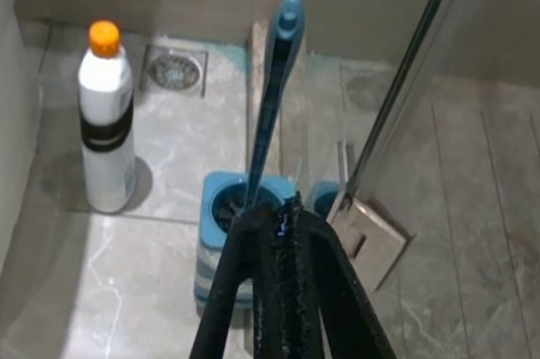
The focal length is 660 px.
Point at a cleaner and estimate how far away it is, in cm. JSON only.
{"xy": [106, 102], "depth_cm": 71.8}
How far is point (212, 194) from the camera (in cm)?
71.0
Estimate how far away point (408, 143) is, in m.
0.463
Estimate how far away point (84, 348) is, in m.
0.783
